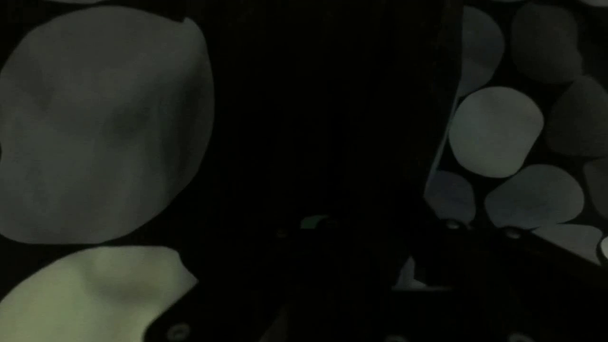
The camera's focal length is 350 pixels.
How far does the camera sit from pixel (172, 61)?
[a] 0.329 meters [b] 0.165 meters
[b] 0.165 meters

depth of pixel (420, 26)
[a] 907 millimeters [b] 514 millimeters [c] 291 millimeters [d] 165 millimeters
[d] 165 millimeters

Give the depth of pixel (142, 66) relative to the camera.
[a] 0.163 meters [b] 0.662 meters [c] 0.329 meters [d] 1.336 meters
[a] 0.163 meters

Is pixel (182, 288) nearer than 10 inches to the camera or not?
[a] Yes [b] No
[a] Yes

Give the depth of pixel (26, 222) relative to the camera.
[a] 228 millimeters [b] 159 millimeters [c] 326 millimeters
[b] 159 millimeters

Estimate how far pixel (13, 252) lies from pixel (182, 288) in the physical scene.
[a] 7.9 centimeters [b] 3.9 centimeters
[a] 7.9 centimeters

